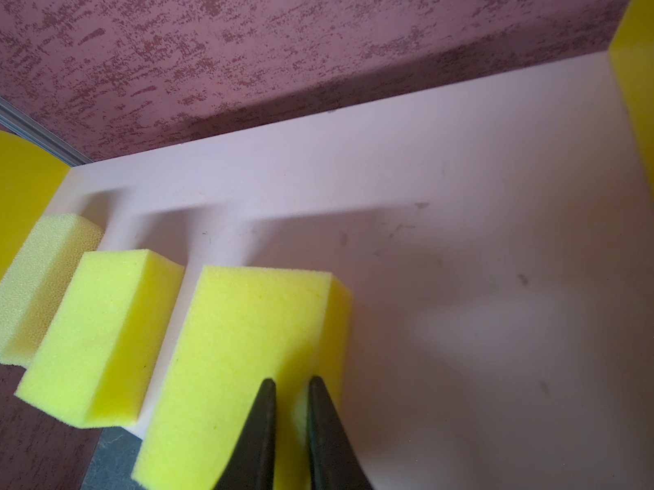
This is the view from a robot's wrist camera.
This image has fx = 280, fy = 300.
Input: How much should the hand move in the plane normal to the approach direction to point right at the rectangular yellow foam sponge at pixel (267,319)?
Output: 0.007 metres to the left, then 0.011 metres up
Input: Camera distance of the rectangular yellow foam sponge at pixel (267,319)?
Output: 0.110 metres
